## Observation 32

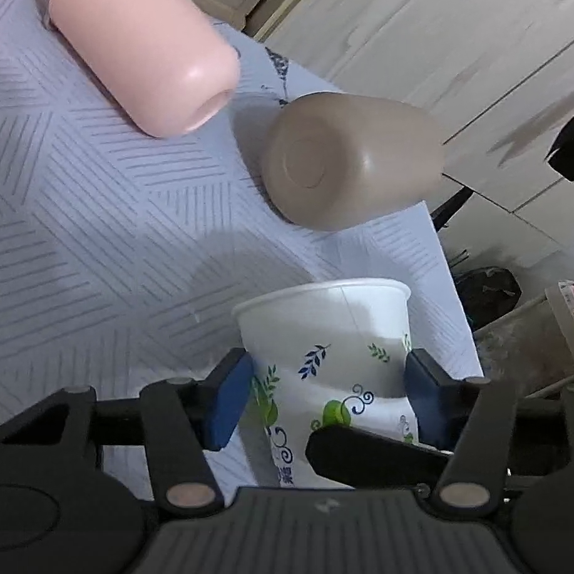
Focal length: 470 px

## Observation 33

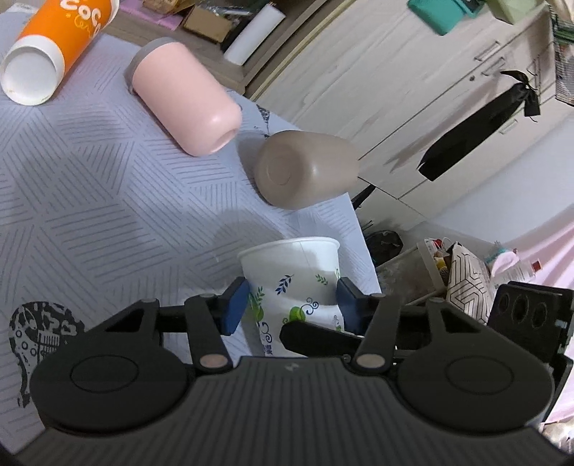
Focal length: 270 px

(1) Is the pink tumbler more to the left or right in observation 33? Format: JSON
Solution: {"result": "left"}
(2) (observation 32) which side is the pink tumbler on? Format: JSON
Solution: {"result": "left"}
